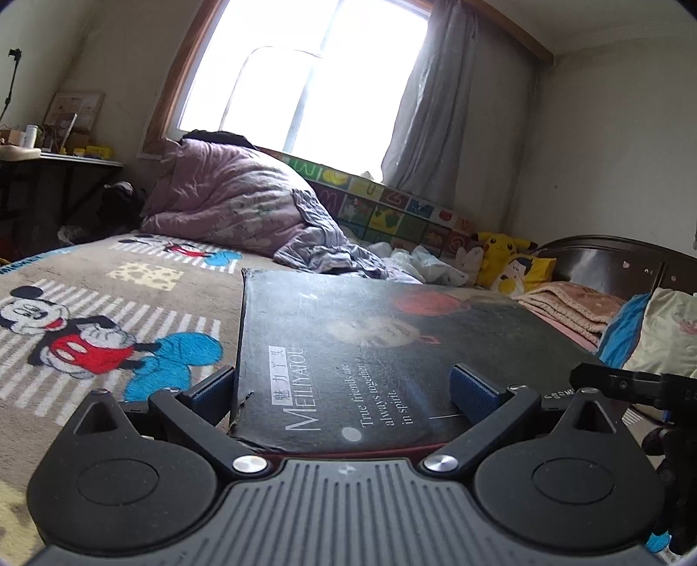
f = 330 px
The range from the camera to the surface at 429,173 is 1.75 meters.
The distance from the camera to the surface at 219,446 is 0.07 meters.
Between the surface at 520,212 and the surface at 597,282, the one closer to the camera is the surface at 597,282.
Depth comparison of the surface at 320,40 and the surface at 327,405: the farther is the surface at 320,40.
